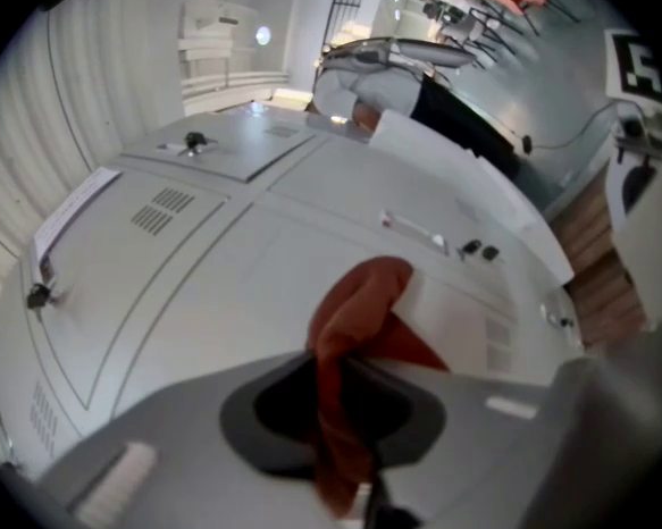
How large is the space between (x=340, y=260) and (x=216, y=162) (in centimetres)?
23.8

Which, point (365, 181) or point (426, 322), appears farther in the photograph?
point (365, 181)

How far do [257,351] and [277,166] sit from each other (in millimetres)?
244

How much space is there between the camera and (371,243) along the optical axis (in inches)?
7.26

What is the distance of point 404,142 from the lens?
1.221 feet

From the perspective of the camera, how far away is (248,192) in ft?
0.609

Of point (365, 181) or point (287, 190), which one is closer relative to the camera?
point (287, 190)

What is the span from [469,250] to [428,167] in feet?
1.036

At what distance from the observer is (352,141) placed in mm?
364

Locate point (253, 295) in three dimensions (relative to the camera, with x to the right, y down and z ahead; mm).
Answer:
(-60, 24, 125)

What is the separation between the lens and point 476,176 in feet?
1.195

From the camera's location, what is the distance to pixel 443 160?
0.370 m

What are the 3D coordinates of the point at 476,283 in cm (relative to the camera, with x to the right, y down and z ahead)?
(20.3, 2.6, 19.7)

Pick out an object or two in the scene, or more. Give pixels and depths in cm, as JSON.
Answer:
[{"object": "door panel", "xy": [248, 271], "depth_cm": 13.5}, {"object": "cloth", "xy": [354, 315], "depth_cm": 10.3}]

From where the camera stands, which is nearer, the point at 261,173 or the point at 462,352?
the point at 462,352

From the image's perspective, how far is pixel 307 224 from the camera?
0.178m

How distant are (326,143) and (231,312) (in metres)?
0.362

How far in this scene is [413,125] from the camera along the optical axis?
513 millimetres
